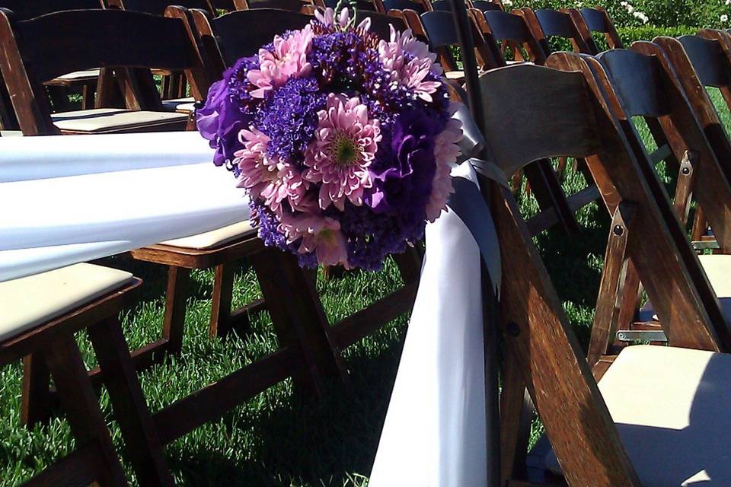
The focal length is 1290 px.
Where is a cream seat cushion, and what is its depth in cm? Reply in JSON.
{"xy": [112, 119], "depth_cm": 323.8}
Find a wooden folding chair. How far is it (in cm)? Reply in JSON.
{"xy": [272, 275], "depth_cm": 232.8}
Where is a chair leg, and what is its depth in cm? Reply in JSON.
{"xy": [298, 319], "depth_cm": 237.4}
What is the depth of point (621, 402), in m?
1.762
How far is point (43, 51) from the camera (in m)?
2.256
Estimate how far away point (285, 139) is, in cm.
132.9
